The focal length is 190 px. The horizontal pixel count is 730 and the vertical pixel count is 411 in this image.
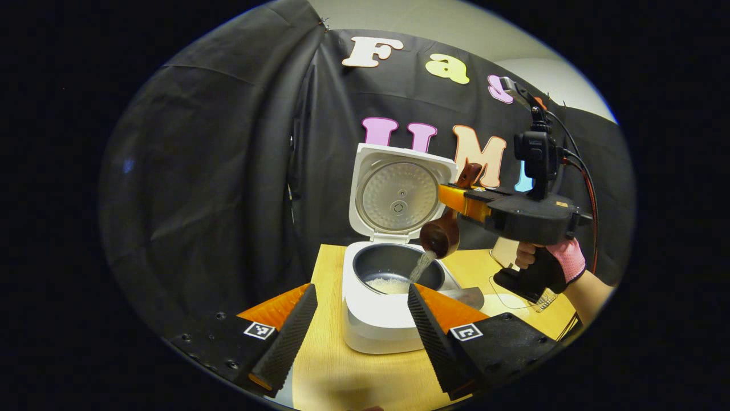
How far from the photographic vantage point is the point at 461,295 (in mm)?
224

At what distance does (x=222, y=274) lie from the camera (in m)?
0.34

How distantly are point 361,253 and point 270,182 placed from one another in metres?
0.39

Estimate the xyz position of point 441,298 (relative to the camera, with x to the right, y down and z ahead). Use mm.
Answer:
(55, 73, 109)

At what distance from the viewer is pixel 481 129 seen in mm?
614

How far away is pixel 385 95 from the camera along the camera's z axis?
0.59m

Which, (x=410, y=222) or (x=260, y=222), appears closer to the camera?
(x=410, y=222)

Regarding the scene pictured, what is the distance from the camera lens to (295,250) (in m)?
0.72

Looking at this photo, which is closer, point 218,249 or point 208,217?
point 208,217

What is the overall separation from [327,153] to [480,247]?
88.8 cm

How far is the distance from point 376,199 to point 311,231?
16.22 inches

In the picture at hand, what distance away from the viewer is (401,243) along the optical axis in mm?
431

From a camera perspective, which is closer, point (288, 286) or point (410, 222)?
point (410, 222)

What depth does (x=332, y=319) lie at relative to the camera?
0.33m

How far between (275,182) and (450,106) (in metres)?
0.76

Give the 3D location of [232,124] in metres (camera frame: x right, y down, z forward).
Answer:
(-0.312, -0.227, 0.303)

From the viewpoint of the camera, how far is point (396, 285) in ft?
1.30

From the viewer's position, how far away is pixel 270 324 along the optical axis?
72 millimetres

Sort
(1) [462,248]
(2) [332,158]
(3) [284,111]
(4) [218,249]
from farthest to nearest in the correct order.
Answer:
1. (1) [462,248]
2. (2) [332,158]
3. (3) [284,111]
4. (4) [218,249]

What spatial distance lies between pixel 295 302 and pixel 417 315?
0.09m

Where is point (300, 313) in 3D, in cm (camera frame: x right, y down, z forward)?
(-4.1, 7.6, 9.4)

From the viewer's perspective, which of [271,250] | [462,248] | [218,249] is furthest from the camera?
[462,248]

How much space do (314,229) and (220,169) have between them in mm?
451
